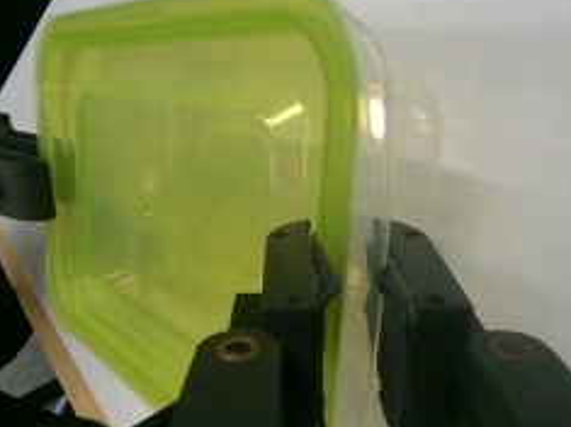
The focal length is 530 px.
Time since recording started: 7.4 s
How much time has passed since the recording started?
The recording started 7.4 seconds ago.
Is it pixel x=411, y=355 or the lid near x=149, y=185 that's closer to the camera?
pixel x=411, y=355
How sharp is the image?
The image is somewhat soft and blurry, with little fine detail.
Say the depth of pixel x=467, y=326.
71 mm
I want to know how far pixel x=142, y=166 is from pixel x=239, y=369.
133 mm
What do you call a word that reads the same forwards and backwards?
A palindrome
depth of pixel x=465, y=353
69 mm
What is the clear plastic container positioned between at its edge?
Its edge is between the two black fingers of the gripper.
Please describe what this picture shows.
A black gripper is at the edge of a clear plastic container with a translucent green lid, in front of a white surface.
